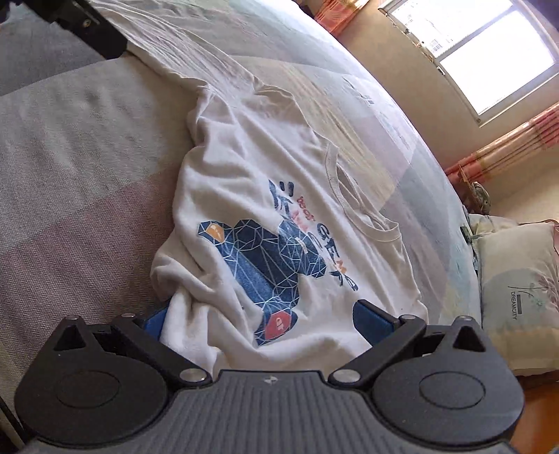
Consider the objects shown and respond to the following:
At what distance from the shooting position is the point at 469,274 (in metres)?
0.687

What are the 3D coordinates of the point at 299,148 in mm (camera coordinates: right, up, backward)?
(37, 122, -331)

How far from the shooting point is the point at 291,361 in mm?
151

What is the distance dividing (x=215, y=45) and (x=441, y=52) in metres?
2.393

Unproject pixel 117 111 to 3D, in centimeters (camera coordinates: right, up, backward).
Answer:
(-14.4, 12.1, -19.1)

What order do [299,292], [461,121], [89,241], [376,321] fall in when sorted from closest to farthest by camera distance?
[376,321], [89,241], [299,292], [461,121]

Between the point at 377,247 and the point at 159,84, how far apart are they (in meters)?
0.347

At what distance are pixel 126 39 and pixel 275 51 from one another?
1.107ft

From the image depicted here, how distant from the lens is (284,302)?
196 mm

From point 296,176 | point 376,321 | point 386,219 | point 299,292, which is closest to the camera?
point 376,321

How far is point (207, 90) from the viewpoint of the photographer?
23.5 cm

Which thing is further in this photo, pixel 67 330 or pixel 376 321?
pixel 376 321

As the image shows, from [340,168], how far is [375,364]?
0.338 meters

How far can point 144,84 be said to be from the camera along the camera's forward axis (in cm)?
21.9

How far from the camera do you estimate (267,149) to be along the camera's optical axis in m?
0.288

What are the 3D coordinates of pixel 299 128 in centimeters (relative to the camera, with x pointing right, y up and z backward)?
(4.1, 16.5, -35.8)

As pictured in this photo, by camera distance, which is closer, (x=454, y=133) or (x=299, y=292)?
(x=299, y=292)

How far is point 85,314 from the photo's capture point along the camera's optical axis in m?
0.126

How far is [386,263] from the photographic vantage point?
0.342 meters

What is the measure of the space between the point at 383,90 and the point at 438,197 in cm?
71.8

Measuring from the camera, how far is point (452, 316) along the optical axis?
0.457m

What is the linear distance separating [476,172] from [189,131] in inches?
92.18
